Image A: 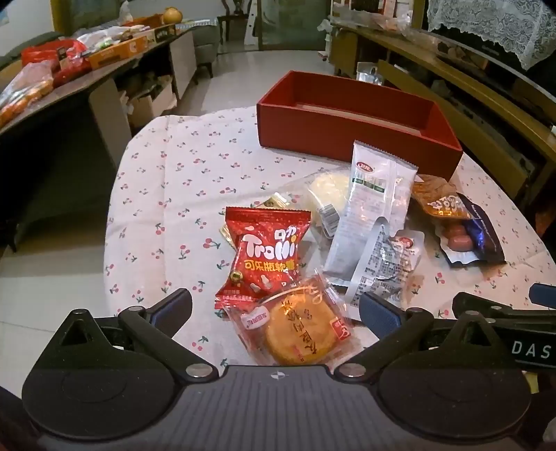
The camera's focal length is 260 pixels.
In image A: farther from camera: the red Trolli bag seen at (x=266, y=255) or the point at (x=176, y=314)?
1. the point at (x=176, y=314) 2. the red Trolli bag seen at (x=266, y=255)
2. the red Trolli bag seen at (x=266, y=255)
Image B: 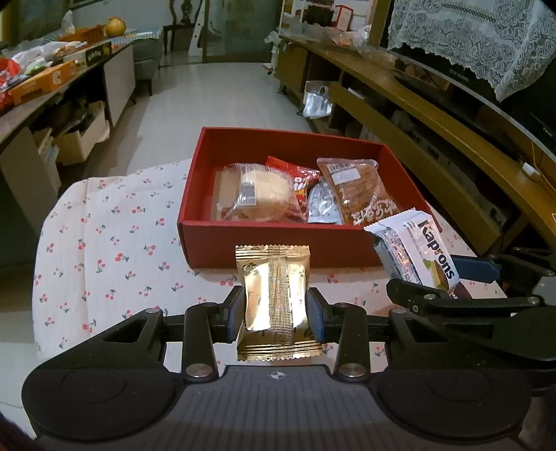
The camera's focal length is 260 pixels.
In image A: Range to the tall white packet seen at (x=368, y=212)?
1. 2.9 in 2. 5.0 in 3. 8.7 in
3. 8.7 in
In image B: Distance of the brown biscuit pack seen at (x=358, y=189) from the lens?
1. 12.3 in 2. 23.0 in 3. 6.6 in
1. 12.3 in
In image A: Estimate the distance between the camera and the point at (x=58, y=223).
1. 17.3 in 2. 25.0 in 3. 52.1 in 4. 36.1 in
2. 25.0 in
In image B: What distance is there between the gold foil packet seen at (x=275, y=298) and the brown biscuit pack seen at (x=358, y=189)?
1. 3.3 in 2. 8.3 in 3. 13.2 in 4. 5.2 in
2. 8.3 in
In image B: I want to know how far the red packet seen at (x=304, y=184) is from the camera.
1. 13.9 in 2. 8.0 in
1. 13.9 in
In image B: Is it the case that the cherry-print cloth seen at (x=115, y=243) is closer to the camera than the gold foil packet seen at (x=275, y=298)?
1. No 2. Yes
1. No
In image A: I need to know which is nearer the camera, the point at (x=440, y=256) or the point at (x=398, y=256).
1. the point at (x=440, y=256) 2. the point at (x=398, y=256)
2. the point at (x=398, y=256)
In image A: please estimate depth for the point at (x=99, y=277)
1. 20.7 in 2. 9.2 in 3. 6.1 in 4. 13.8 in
1. 20.7 in
